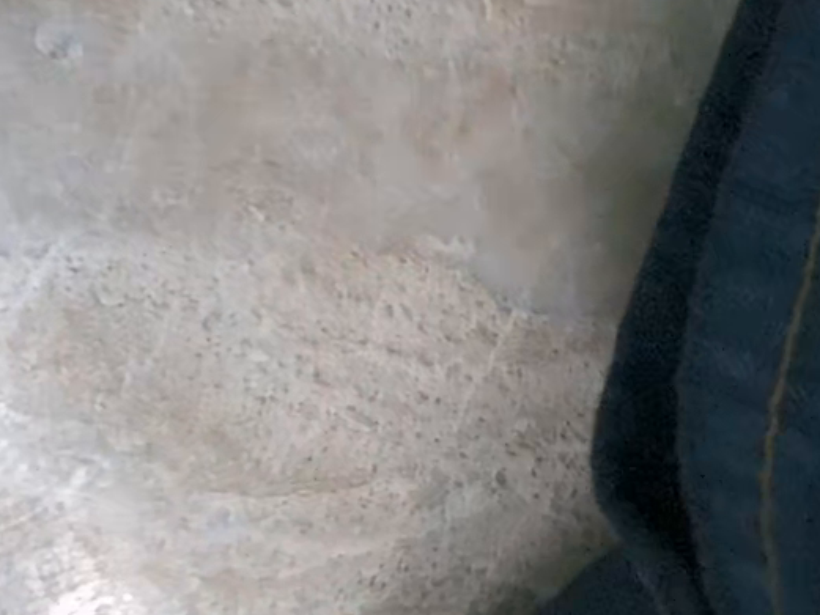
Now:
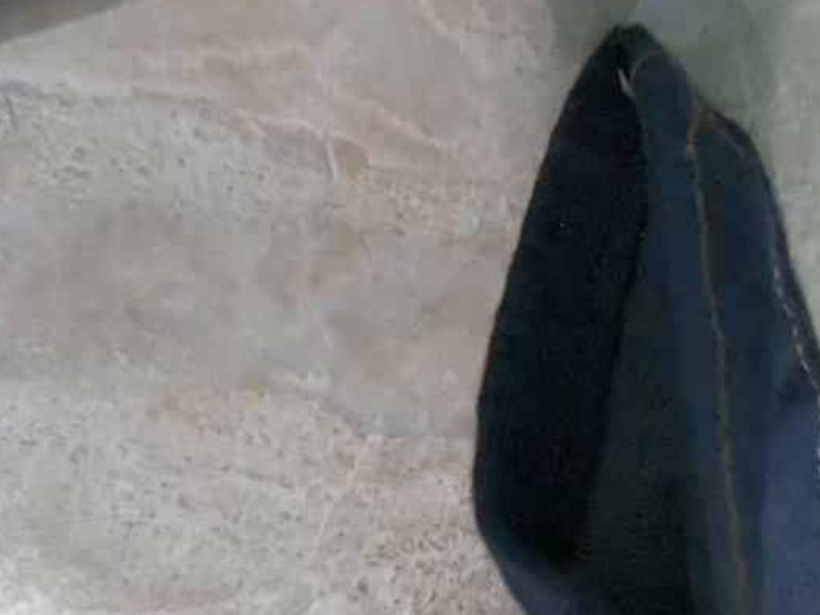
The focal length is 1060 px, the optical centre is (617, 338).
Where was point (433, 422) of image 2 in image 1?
[581, 299]
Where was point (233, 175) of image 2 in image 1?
[380, 10]
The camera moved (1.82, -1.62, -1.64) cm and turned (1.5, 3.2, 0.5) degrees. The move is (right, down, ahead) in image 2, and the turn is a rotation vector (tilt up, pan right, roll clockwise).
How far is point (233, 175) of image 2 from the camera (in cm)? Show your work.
Same point in image 1: (380, 10)
Lens distortion: small, but non-square pixels can throw off triangulation
Estimated depth ~ 17.3 cm
